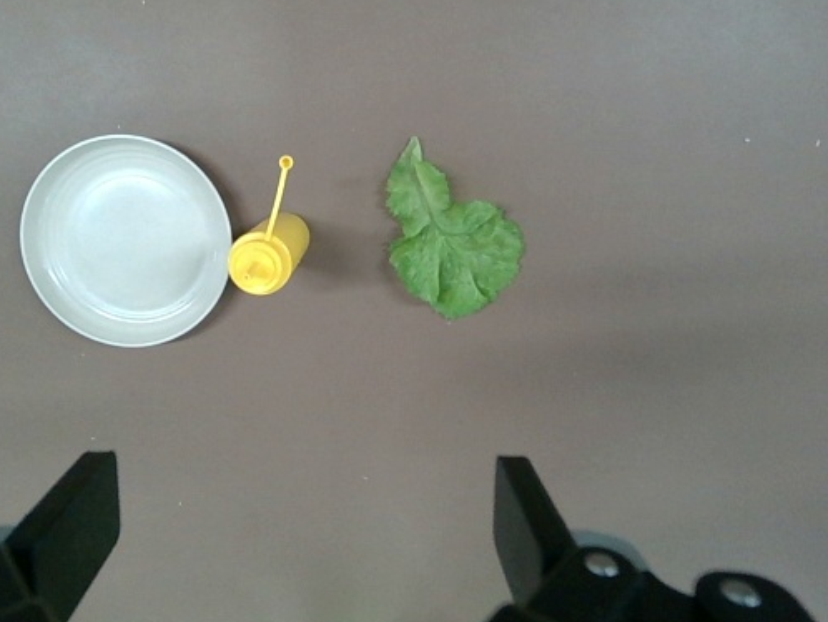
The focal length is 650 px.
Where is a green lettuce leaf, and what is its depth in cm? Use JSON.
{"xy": [456, 255], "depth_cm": 60.4}
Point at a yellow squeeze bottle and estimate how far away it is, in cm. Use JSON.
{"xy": [263, 258], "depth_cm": 45.9}
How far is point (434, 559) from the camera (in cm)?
66.2
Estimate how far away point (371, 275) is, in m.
0.618
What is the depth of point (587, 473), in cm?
64.3
